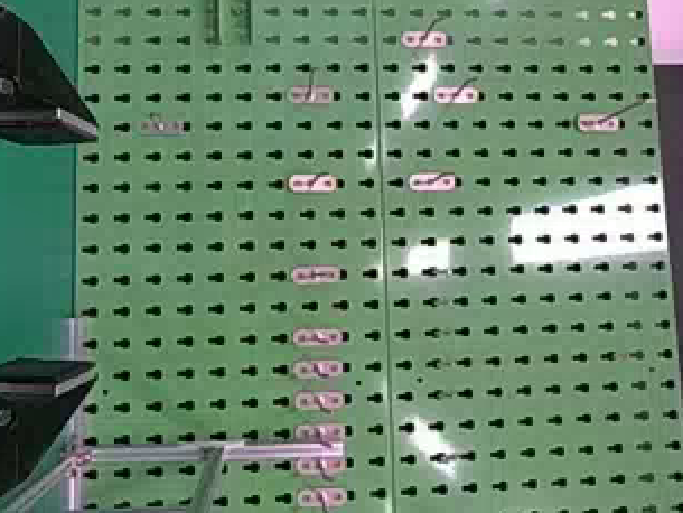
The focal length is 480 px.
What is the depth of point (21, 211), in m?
0.617
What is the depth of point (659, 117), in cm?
90.4
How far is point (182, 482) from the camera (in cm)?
74.9
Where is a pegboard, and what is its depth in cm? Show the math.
Pixel: (350, 180)
Opposite edges: (79, 246), (666, 246)
Span in pixels = 666 - 79 = 587 px
Actual span ≈ 98.4 cm
Distance = focal length * actual span / span in pixels = 480 * 98.4 / 587 = 80.5 cm
